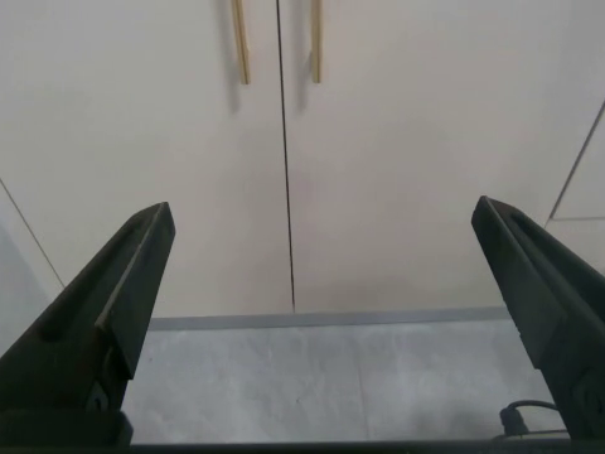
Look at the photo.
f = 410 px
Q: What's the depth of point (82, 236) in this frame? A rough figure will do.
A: approximately 24 in
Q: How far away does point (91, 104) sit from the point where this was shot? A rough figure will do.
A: approximately 19 in
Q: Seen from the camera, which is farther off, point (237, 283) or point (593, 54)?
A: point (237, 283)
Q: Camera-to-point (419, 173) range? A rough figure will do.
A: approximately 22 in
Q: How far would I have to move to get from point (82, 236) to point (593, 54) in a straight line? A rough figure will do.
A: approximately 28 in
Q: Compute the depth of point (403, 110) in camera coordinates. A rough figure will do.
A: approximately 20 in
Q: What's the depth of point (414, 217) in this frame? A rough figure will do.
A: approximately 25 in
